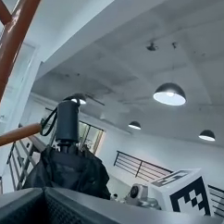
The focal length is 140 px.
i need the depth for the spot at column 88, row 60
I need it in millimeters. 3943 millimeters, roughly.
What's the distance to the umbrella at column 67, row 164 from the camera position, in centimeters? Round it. 16 centimeters or so.
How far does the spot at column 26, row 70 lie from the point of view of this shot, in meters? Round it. Its depth is about 1.96 meters.
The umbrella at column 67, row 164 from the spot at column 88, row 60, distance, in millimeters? I get 4118 millimeters.
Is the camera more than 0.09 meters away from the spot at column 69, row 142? yes
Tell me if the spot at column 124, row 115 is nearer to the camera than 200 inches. no
